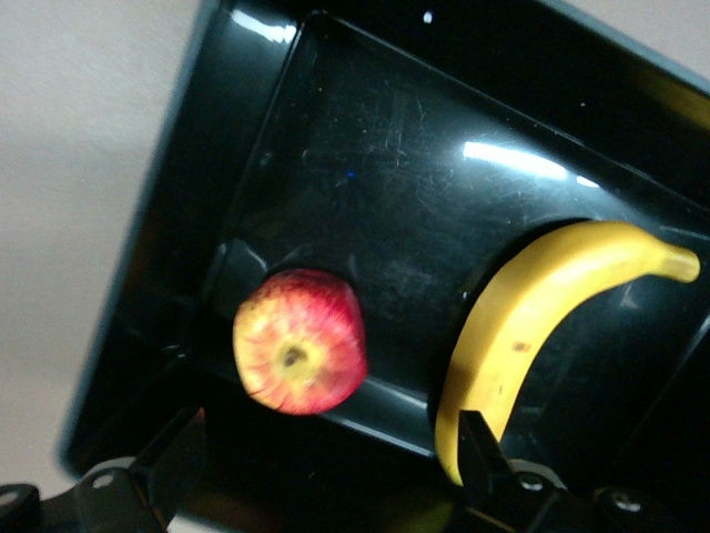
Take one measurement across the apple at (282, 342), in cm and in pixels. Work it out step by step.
Real size ≈ 6.3 cm
Edges: (233, 345), (365, 338)
Apparent size = √((365 - 233)² + (345 - 338)²) = 132 px
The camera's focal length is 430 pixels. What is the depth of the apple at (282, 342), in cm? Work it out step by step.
Depth = focal length · real size / apparent size = 430 · 6.3 / 132 = 20.5 cm
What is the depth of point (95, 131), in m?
0.24
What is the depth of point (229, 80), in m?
0.17
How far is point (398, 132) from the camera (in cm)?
24.0
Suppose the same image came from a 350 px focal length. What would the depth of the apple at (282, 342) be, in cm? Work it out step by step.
Depth = focal length · real size / apparent size = 350 · 6.3 / 132 = 16.7 cm
